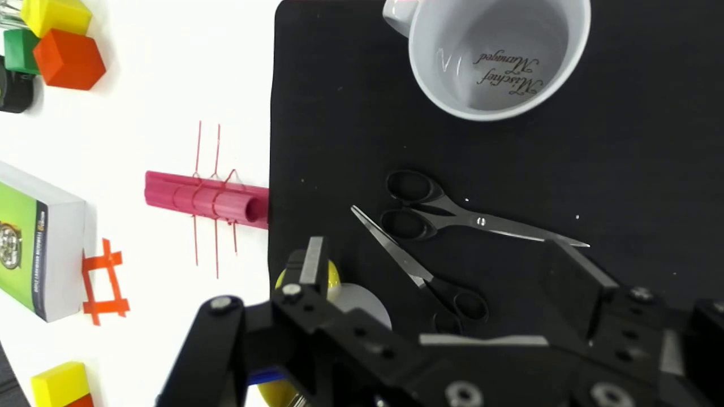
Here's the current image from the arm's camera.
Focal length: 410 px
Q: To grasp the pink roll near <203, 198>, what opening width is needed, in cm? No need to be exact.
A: 4 centimeters
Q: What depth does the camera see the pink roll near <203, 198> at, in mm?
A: 430 millimeters
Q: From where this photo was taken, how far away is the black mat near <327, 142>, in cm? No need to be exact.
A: 38 centimeters
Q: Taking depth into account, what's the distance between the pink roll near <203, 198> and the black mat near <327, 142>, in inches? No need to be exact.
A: 6 inches
